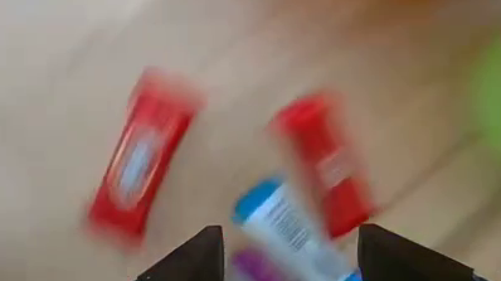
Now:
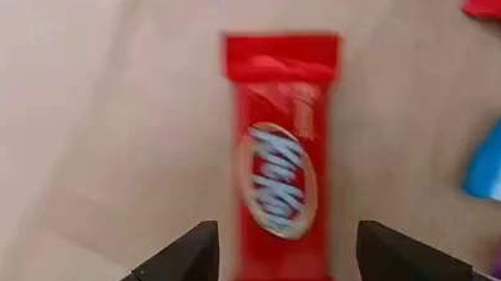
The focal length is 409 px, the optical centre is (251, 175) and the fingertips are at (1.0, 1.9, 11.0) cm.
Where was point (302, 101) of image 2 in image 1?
[170, 124]
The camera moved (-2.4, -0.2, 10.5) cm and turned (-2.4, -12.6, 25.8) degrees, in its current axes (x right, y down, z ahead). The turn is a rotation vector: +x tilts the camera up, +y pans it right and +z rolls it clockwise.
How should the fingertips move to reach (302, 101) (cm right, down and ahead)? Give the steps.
In image 1: (170, 124)
Lens distortion: small
With the camera's turn undone = (170, 124) rotated by (2.4, 12.6, -25.8) degrees = (240, 128)
Shift in x = 240 − 302 = -62 px
Pixels from centre = 240 − 251 = -11 px
Depth = (focal length × move right − pixels from centre × move ahead) / shift = (409 × (-2.4) − (-11) × 10.5) / (-62) = (-981.6 − (-115.5)) / (-62) = -866.1 / (-62) = 14.0 cm
Right of the camera = (x − centre x) × depth / focal length = (302 − 251) × 14.0 / 409 = 1.7 cm
Down from the camera = (y − centre y) × depth / focal length = (101 − 175) × 14.0 / 409 = -2.5 cm
Offset = (right, down, depth) − fingertips = (1.7, -2.5, 14.0) − (1.0, 1.9, 11.0) = (0.7, -4.4, 3.0) cm
Between the fingers? no
